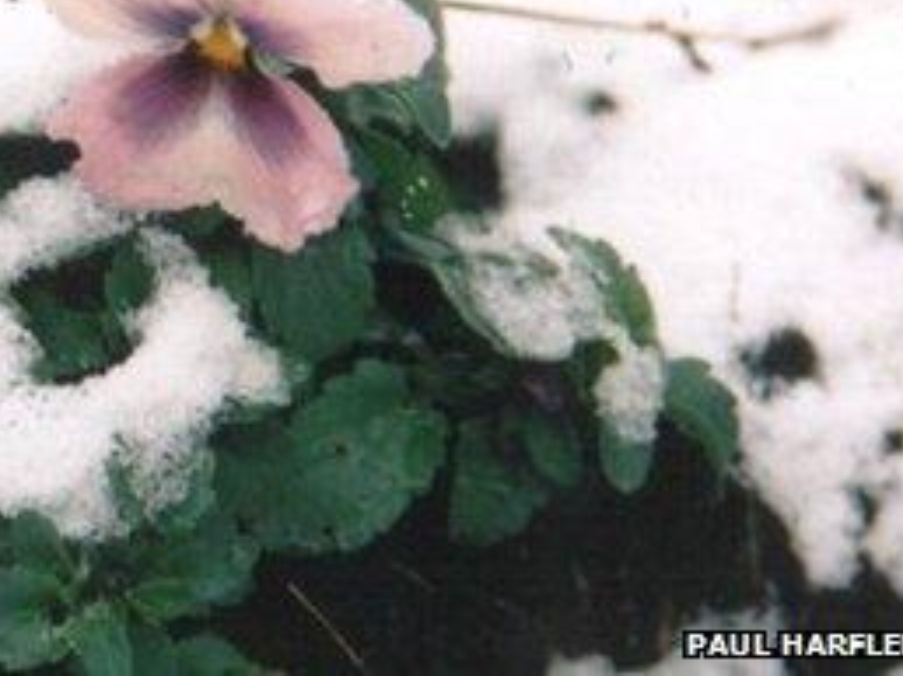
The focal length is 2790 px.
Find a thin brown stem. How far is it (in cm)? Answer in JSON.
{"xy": [656, 29], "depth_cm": 50.0}
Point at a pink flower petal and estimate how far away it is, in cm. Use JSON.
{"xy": [208, 145], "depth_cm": 42.2}
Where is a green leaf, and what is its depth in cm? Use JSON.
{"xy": [334, 464], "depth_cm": 43.8}
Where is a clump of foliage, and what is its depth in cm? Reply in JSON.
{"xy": [260, 467], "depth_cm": 43.7}
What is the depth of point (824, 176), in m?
0.497
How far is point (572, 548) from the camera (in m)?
0.460
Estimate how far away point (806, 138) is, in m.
0.502
